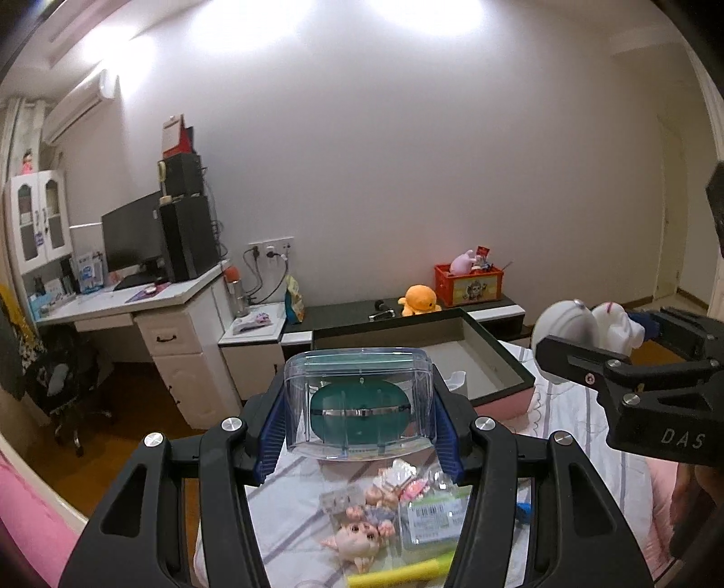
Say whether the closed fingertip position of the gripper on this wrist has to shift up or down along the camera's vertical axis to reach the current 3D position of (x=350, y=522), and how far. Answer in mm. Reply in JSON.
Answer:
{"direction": "down", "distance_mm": 163}

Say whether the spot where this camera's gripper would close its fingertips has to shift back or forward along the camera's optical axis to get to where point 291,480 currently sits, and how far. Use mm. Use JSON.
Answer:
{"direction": "forward", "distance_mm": 123}

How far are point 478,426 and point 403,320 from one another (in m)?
0.41

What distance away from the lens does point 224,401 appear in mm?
1105

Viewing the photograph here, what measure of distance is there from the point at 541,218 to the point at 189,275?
196.1cm

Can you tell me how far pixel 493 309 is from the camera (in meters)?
1.24

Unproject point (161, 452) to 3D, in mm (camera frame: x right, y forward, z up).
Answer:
(-54, 55, -43)

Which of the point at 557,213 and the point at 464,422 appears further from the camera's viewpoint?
the point at 557,213

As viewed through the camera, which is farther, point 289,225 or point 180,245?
point 289,225

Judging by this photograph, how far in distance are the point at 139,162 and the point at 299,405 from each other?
6.083 feet

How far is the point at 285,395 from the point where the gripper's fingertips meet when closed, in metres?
0.04

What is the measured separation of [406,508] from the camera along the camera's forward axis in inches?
7.49

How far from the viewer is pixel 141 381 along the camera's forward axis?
152.1 cm

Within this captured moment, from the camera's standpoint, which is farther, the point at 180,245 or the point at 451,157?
the point at 451,157

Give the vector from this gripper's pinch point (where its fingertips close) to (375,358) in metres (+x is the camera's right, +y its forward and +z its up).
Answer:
(0.007, -0.036, 0.014)

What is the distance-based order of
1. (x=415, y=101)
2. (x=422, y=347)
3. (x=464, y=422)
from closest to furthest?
(x=464, y=422)
(x=422, y=347)
(x=415, y=101)

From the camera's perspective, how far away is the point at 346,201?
4.364ft

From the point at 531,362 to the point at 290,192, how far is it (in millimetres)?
1267

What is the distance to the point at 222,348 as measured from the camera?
114.4 cm

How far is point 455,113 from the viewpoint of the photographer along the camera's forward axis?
46.56 inches

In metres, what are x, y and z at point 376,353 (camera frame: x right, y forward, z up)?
(0.008, 0.097, -0.020)

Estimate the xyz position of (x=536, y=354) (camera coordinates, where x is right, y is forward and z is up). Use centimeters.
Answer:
(9.1, 11.7, -2.9)

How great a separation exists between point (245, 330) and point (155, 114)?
4.628 feet

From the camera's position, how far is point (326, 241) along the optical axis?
1394 mm

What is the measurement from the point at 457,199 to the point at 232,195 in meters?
1.18

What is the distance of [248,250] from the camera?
54.11 inches

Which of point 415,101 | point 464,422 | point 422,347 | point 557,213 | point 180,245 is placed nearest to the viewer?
point 464,422
